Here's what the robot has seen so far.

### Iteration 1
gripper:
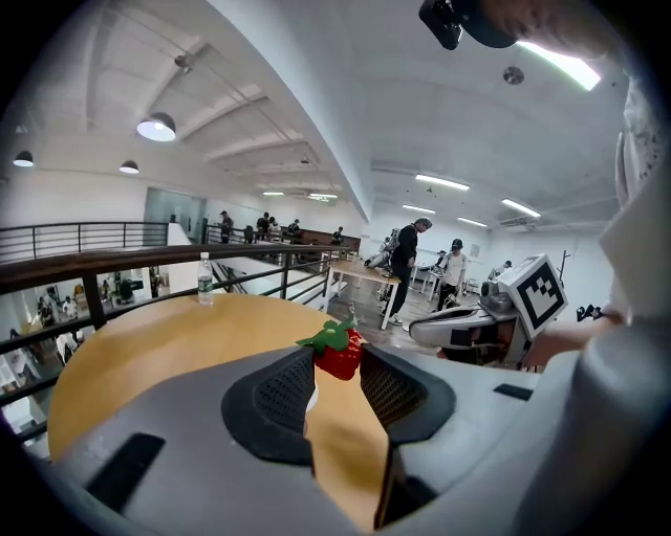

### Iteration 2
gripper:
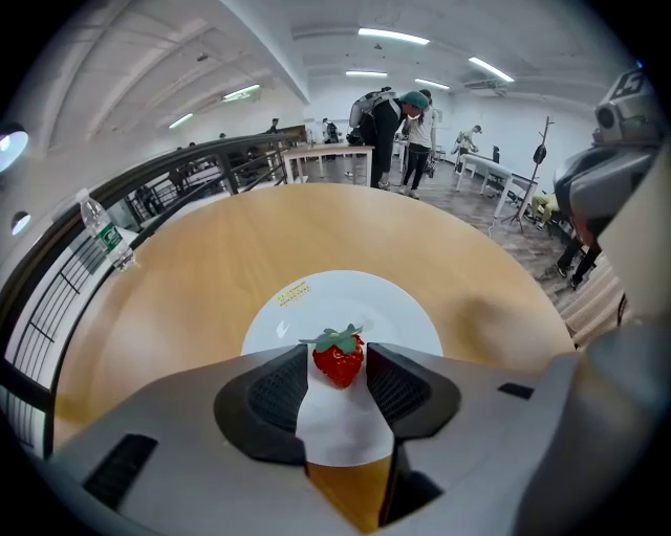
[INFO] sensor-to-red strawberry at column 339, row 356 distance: 0.09 m
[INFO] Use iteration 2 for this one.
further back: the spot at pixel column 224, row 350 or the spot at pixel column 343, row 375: the spot at pixel column 224, row 350
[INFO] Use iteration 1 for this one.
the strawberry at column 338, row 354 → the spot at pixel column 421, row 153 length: 3.98 m
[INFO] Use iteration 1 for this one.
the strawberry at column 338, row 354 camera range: 0.09 m
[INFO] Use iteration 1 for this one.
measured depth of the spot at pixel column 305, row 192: 5.06 m
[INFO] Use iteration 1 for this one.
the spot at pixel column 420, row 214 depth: 4.80 m
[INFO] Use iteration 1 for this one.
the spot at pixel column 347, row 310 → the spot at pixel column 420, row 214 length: 4.31 m
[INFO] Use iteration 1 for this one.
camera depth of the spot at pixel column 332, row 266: 2.14 m
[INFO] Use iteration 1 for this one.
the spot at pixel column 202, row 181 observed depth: 3.88 m
